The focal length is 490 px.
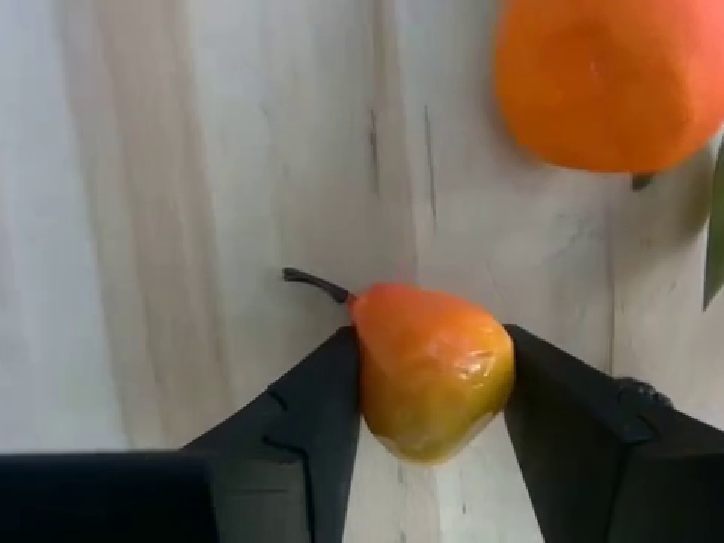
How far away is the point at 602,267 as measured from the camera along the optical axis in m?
0.111

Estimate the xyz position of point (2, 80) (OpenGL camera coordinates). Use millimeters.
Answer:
(-75, 40, -107)

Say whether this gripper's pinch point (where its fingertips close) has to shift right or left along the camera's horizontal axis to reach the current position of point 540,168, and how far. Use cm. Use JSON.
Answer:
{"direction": "right", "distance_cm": 2.3}

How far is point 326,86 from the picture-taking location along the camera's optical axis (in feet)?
0.353

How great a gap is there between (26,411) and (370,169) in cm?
9.3

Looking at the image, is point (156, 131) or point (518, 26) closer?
point (518, 26)

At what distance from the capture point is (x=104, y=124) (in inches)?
4.24

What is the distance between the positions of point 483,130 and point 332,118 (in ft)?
0.110

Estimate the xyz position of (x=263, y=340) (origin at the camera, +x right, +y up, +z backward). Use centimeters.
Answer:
(-2.2, -1.5, -11.2)

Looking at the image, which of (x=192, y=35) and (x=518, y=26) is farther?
(x=192, y=35)

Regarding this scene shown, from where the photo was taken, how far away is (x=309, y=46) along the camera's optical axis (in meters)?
0.107

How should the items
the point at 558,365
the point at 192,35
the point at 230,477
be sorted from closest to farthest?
the point at 230,477 → the point at 558,365 → the point at 192,35

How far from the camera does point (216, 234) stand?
0.361 feet

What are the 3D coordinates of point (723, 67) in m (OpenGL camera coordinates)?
(0.056, 0.032, -0.072)

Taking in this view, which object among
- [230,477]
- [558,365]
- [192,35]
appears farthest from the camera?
[192,35]

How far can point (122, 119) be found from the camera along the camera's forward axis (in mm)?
108

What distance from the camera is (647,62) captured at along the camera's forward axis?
0.238 ft

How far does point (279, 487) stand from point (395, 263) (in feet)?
0.211

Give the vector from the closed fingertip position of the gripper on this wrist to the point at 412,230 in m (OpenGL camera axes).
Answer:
(-0.006, 0.027, -0.002)

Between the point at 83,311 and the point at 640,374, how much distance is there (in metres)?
0.128

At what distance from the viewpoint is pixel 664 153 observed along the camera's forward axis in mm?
80

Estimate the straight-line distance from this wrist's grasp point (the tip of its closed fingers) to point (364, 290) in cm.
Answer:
2.2

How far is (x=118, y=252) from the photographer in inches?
4.33

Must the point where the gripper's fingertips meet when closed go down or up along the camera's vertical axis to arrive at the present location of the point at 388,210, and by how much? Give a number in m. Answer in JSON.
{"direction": "up", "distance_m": 0.032}

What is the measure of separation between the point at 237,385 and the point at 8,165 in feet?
0.221

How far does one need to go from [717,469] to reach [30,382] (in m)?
0.126

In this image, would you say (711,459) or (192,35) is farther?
(192,35)
